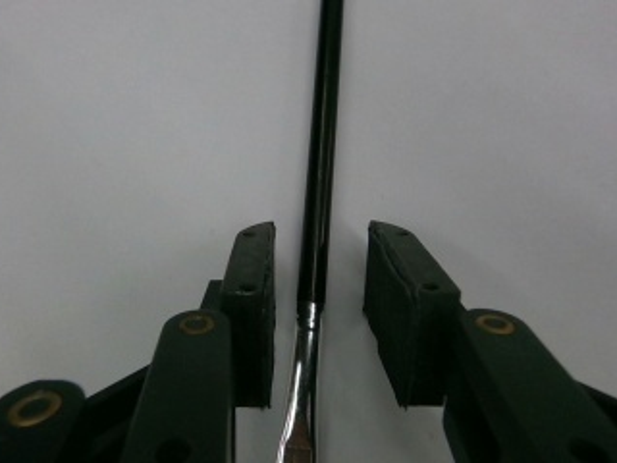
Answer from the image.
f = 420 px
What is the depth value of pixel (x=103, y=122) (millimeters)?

approx. 121 mm

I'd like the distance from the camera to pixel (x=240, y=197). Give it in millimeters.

approx. 117 mm

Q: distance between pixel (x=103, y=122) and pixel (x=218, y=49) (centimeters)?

approx. 4.2 cm

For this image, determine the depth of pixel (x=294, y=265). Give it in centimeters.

approx. 11.3 cm

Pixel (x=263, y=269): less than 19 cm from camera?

yep

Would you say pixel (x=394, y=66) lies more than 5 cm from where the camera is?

yep

